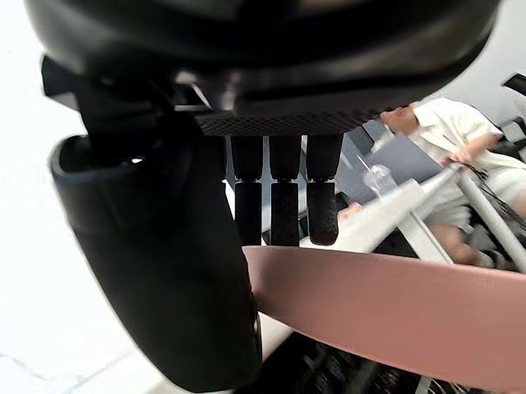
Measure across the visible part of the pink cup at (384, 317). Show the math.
True span ≈ 2.8 cm
Endpoints: (379, 361), (393, 256)
Span in the image = √((393 − 379)² + (361 − 256)²) = 106 px
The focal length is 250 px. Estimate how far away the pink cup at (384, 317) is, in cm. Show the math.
Depth = focal length × true span / span in the image = 250 × 2.8 / 106 = 6.6 cm
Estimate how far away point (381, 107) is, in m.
0.06
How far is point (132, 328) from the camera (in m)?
0.06
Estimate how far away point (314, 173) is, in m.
0.13
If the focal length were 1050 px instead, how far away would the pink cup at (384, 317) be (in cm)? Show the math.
Depth = focal length × true span / span in the image = 1050 × 2.8 / 106 = 27.7 cm
